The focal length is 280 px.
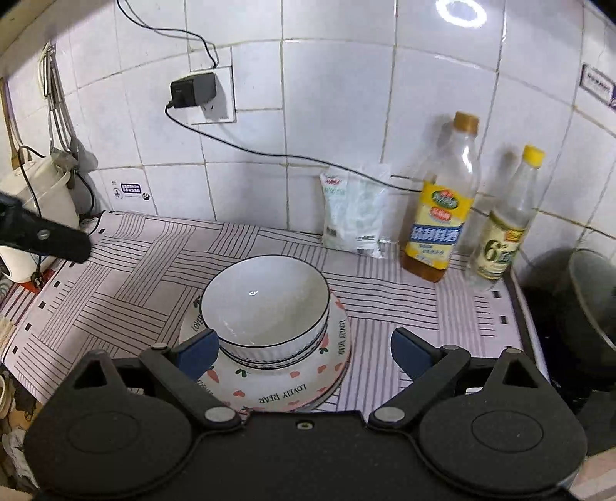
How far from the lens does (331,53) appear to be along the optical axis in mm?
304

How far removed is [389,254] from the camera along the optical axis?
0.486m

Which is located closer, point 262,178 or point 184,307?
point 184,307

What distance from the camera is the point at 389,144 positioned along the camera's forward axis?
0.386 m

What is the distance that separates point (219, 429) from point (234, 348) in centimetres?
18.0

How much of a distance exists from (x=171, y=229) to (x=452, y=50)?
0.582 meters

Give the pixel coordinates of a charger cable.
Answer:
[269,155]

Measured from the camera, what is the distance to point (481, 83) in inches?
10.94

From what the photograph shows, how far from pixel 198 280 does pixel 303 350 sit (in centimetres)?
26.1

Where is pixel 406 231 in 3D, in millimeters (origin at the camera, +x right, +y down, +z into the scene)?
(191, -60, 481)

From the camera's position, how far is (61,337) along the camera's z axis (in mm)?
341

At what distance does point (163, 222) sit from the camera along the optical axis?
540 millimetres

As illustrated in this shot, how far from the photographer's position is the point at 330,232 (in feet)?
1.490

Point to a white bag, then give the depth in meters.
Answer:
[354, 212], 0.420 meters

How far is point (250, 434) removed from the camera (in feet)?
0.166

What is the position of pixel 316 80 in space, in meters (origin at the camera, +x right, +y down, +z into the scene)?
(0.023, -0.258, 0.337)

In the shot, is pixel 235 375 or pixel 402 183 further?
pixel 402 183

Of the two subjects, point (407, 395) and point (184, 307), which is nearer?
point (407, 395)

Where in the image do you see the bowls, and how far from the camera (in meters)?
[266,301], 0.281 meters

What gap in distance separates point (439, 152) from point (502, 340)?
30.6cm
